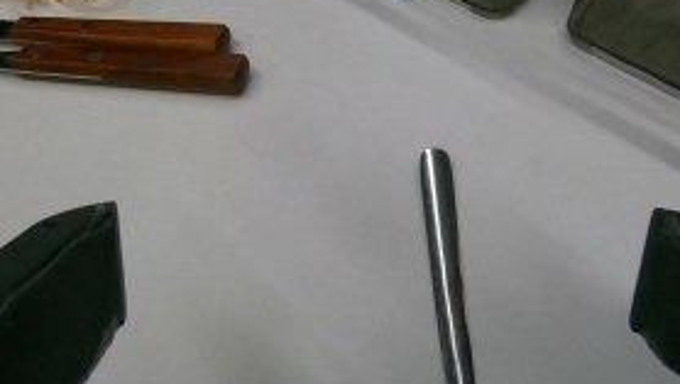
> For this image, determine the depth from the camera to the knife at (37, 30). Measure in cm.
22 cm
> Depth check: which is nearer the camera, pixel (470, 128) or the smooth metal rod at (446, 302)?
The smooth metal rod at (446, 302)
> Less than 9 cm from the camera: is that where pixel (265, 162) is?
Nope
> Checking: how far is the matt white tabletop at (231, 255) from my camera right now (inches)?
6 in
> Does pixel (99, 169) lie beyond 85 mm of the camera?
Yep
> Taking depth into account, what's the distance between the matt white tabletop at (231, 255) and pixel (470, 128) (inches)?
4 in
